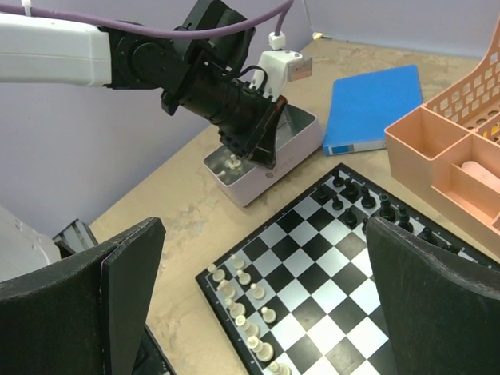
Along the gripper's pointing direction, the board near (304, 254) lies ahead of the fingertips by 13.7 centimetres.
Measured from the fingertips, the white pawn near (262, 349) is 27.2 centimetres away.
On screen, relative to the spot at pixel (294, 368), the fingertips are higher.
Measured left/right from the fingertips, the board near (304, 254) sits 5.0 centimetres right.
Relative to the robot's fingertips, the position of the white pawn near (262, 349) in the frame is lower.
